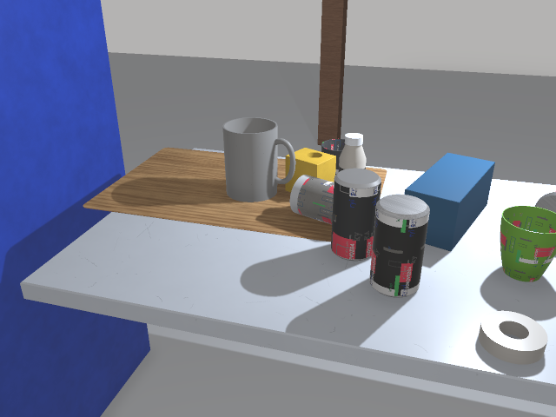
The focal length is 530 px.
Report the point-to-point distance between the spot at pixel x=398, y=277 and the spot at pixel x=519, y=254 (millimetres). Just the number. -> 171
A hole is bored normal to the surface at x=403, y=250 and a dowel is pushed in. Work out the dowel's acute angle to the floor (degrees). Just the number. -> 0
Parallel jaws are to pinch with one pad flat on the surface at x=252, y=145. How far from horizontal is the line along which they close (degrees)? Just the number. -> 0
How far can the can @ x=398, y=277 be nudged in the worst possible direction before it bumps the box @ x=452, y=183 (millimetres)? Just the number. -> 96
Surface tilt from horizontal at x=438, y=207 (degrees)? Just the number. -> 90
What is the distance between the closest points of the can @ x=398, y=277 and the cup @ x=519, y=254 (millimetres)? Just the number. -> 115
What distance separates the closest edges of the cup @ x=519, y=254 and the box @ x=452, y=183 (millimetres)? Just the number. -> 59
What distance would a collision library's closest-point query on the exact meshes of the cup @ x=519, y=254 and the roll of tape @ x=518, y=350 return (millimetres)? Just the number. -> 97
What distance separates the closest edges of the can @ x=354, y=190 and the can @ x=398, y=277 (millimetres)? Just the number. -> 34
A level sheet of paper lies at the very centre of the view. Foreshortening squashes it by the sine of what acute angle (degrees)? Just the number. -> 26
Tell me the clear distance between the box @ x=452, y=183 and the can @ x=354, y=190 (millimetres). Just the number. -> 58
